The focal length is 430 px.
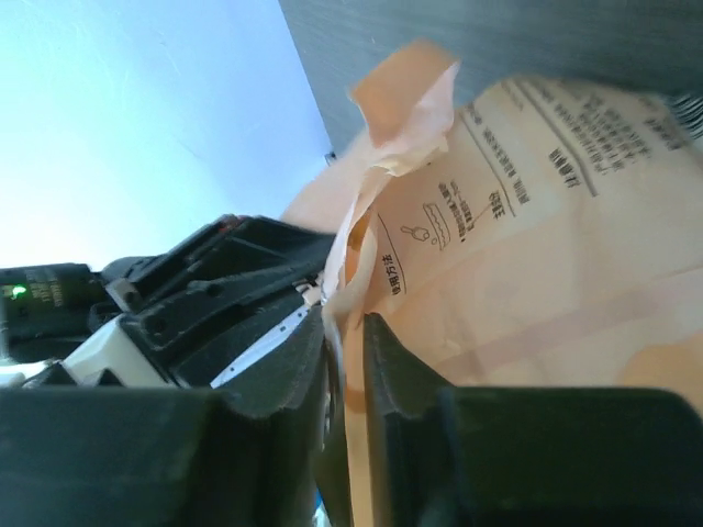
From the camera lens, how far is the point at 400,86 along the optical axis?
185 mm

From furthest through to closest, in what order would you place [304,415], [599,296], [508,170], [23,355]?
[23,355], [508,170], [599,296], [304,415]

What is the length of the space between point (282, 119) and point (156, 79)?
0.692 feet

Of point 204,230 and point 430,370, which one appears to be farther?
point 204,230

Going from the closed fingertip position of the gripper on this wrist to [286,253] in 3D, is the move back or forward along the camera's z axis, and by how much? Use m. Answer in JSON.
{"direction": "forward", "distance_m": 0.107}

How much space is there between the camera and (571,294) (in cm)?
14.7

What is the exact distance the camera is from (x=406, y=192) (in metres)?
0.17

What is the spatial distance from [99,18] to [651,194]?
69.3cm

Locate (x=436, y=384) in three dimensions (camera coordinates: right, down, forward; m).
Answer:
(0.016, 0.023, 0.082)

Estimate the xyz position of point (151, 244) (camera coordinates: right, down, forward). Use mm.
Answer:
(-375, -35, 794)

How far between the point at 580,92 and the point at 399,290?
0.399 ft

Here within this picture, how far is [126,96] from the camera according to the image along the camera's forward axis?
25.30 inches

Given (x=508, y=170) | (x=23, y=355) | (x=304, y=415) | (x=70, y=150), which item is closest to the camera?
(x=304, y=415)

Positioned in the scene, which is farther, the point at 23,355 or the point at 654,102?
the point at 23,355

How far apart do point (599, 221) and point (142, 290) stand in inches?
8.62

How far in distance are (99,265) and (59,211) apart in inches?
4.83

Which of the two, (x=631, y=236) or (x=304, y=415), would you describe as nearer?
(x=304, y=415)

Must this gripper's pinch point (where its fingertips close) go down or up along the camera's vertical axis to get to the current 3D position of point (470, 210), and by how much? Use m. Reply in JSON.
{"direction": "up", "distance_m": 0.039}

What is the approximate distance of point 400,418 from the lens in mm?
43

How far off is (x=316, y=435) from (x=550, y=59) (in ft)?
0.71

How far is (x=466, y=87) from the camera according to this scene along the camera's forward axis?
0.30 m

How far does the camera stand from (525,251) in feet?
0.52

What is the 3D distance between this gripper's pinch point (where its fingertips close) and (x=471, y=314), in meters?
0.05

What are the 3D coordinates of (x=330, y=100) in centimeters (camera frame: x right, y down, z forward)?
(-3.3, -23.6, 62.3)

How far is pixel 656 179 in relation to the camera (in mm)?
150

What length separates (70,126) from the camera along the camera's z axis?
2.080ft

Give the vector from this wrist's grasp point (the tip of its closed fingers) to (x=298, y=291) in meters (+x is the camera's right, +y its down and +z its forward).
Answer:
(-0.028, -0.002, 0.094)
